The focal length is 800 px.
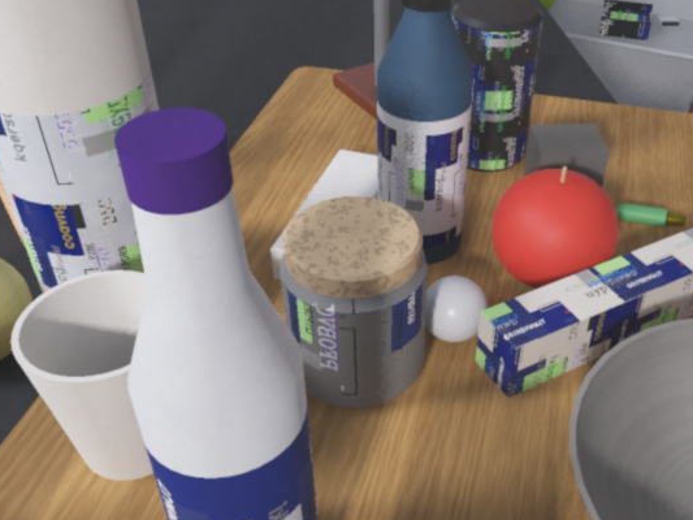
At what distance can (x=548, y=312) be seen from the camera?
0.442 metres

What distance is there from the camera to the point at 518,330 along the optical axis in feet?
1.415

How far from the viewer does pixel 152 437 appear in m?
0.274

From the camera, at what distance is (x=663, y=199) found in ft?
1.952

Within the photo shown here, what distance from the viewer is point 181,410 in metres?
0.260

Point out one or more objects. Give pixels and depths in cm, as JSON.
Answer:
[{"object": "cup", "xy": [89, 345], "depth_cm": 42.5}, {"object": "bottle", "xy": [425, 115], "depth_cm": 47.1}, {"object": "plug", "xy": [649, 216], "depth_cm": 56.2}]

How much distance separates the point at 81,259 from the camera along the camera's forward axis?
450mm

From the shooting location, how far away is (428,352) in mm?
478

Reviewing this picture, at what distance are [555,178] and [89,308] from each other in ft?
0.914

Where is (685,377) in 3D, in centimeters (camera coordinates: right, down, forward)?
(18.4, 6.4, 41.9)

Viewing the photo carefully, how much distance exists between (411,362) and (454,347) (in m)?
0.053

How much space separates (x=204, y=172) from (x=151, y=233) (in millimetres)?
26

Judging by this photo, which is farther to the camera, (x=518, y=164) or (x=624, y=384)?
(x=518, y=164)

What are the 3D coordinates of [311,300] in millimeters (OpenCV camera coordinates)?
(-17, 20, 401)

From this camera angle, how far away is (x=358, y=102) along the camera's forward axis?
0.715 metres

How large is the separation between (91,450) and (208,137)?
0.755 feet
